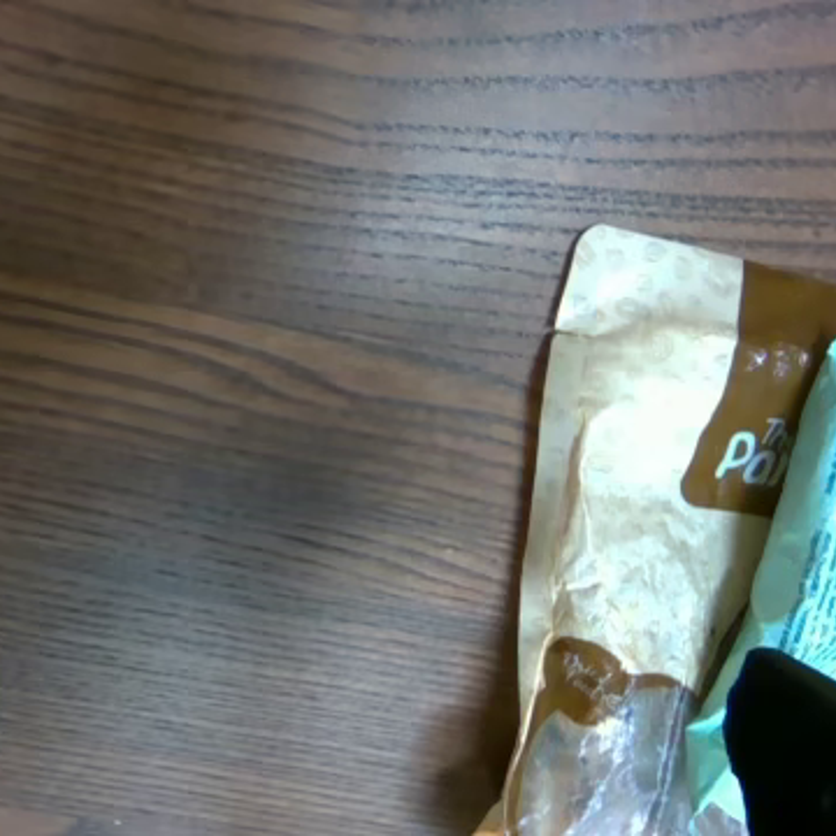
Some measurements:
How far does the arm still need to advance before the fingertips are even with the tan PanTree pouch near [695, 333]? About 108 mm
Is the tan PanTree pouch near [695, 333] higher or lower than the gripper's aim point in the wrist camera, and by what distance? 9 mm up
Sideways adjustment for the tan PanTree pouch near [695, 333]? 90 mm right
